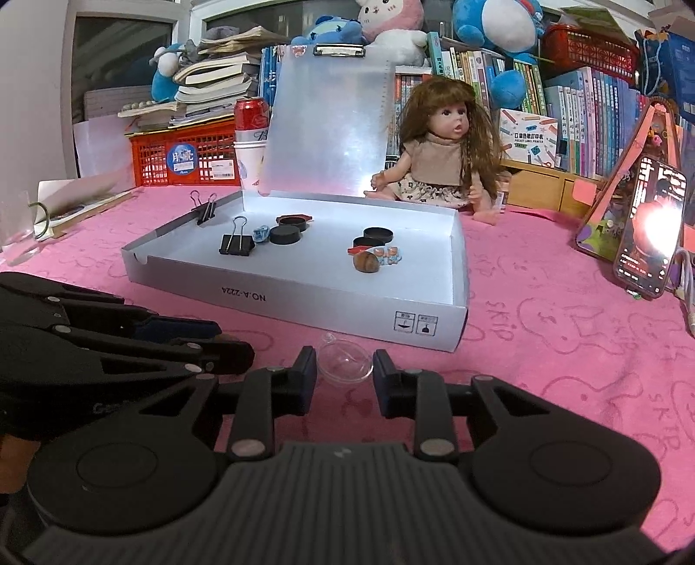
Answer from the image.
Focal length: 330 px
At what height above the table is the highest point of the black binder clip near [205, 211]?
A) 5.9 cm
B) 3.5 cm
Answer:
B
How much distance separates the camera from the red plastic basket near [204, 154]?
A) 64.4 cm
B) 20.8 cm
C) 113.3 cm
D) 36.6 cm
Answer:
A
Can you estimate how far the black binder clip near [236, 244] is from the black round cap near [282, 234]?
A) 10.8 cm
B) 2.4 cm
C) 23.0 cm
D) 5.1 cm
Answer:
D
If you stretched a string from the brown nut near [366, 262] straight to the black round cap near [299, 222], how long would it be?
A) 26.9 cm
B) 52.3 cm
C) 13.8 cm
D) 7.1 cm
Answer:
C
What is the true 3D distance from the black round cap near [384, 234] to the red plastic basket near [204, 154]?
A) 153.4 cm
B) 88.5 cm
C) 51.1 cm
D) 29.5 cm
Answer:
C
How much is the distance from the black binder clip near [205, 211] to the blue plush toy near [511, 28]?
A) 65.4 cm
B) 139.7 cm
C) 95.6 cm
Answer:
A
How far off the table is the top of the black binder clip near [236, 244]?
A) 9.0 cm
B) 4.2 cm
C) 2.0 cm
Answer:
C
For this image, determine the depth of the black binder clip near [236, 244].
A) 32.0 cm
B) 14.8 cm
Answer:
A
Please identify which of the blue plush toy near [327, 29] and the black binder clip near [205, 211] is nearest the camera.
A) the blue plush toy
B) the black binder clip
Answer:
B
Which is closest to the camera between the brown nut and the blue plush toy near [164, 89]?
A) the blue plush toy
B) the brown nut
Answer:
B
